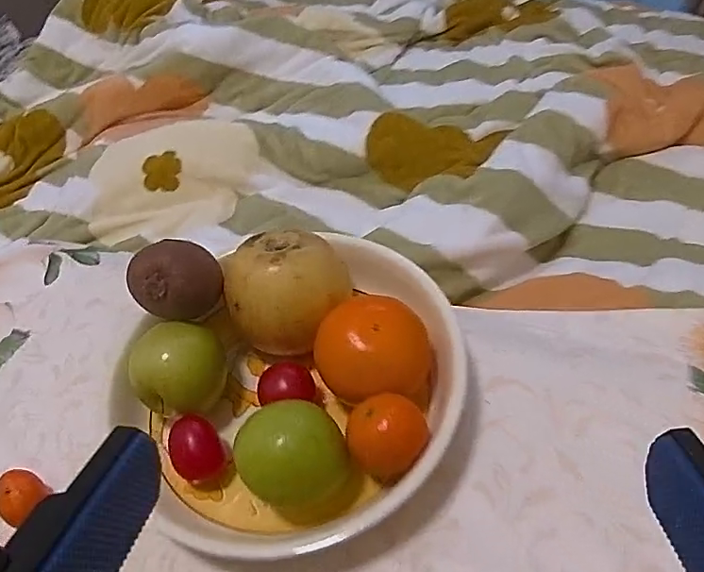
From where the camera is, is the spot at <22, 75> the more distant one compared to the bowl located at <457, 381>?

yes

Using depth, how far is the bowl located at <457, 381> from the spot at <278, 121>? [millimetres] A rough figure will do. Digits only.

646

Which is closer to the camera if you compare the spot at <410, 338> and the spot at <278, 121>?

spot at <410, 338>

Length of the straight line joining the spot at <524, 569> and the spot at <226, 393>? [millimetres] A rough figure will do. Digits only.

189

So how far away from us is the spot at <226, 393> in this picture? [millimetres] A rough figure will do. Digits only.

327

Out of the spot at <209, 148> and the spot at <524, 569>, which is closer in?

spot at <524, 569>

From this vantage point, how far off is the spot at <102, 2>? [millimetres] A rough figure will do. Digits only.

1020

